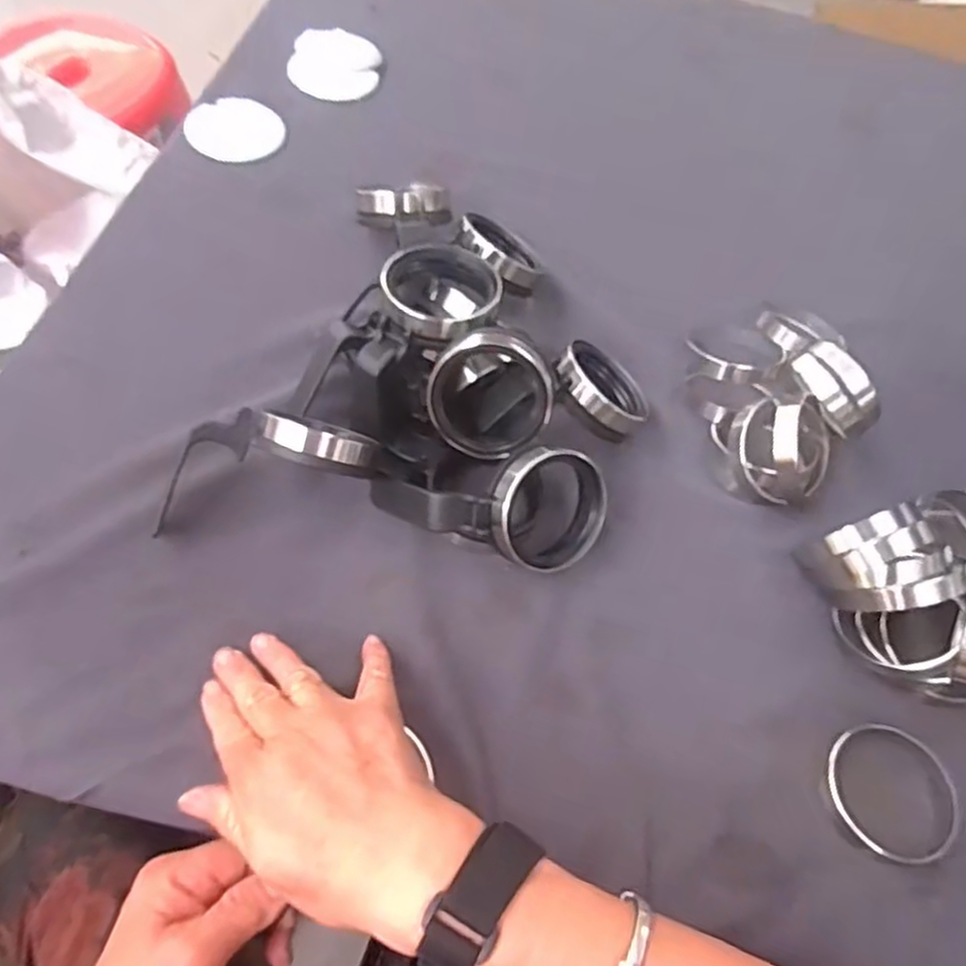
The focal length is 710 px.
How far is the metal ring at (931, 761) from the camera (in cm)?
38.7
